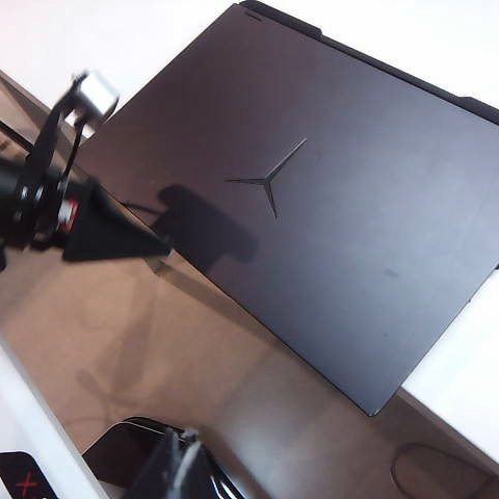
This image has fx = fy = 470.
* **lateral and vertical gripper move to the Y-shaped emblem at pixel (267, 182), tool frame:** right 0.042 m, then down 0.080 m
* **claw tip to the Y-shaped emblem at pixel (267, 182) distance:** 0.321 m
